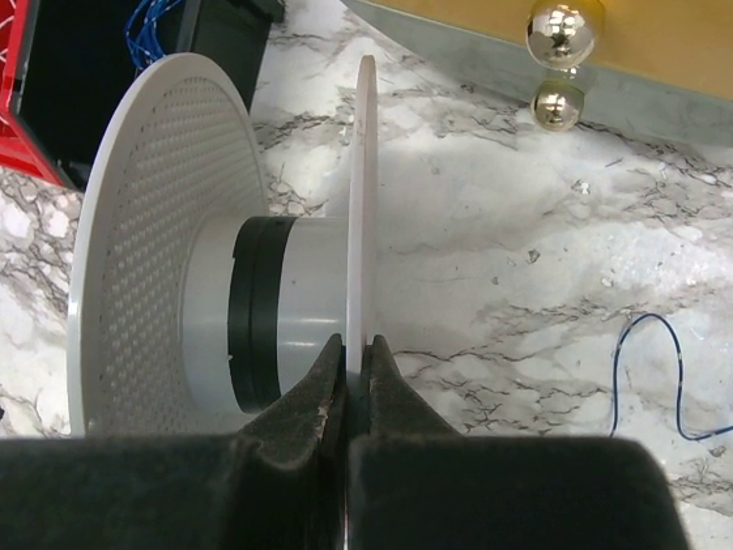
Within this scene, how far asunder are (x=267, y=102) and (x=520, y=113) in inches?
6.45

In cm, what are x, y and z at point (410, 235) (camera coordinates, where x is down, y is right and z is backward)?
(-2.4, 2.7, -31.0)

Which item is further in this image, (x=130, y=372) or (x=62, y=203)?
(x=62, y=203)

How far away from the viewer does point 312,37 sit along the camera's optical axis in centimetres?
33.0

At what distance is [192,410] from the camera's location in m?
0.174

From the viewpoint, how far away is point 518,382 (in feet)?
0.950

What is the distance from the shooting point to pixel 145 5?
360mm

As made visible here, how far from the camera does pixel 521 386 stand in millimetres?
289

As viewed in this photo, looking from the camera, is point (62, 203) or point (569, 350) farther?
point (62, 203)

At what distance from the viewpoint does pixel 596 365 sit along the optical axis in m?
0.275

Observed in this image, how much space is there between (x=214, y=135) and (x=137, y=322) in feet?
0.274

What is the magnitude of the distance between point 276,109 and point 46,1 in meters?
0.142

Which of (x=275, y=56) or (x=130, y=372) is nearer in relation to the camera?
(x=130, y=372)

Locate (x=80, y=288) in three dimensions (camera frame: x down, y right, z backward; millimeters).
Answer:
(3, -70, -127)

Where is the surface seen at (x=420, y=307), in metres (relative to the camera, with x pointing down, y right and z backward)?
(0.020, 0.032, -0.308)

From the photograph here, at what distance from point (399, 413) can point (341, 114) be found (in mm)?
267

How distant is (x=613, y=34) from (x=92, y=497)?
0.596 ft

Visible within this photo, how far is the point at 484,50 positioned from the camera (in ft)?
0.709

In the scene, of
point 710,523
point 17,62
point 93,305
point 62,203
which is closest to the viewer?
point 93,305

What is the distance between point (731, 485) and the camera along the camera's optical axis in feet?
0.831

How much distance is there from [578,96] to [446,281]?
0.126 meters

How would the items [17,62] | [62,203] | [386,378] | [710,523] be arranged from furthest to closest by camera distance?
[62,203] → [17,62] → [710,523] → [386,378]

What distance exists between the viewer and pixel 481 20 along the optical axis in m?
0.188
